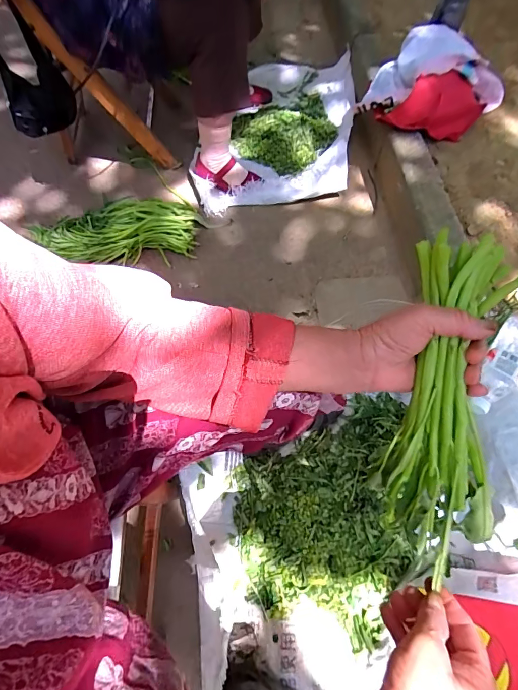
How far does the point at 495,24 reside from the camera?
127.8 cm

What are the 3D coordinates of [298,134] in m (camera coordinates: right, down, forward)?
(0.114, -0.606, 1.054)

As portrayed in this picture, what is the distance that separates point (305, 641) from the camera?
2.102ft

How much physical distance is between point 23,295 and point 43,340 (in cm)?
3.4

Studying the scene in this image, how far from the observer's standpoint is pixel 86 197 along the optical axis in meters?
0.993

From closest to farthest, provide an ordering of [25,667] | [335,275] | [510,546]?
1. [25,667]
2. [510,546]
3. [335,275]

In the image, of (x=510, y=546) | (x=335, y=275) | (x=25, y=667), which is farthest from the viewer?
(x=335, y=275)

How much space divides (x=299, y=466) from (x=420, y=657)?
491mm

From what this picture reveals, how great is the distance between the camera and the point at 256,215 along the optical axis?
3.275 ft

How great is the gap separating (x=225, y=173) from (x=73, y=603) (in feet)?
3.156

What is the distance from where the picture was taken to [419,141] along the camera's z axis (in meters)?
0.958

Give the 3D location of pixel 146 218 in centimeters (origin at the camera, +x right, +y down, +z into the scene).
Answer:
(-27.6, -31.0, 90.3)

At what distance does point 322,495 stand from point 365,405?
0.203 m

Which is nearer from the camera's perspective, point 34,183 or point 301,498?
point 301,498

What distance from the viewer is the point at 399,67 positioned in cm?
94.7

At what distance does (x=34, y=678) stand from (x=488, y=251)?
417 millimetres

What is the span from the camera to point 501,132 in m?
1.027

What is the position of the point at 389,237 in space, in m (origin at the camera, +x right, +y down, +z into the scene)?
(0.349, -0.290, 0.998)

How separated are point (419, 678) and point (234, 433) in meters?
0.232

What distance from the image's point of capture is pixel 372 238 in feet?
3.325

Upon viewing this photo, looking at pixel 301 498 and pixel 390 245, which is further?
pixel 390 245

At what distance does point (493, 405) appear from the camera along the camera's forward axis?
2.222 ft

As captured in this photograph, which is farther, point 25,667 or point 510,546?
point 510,546
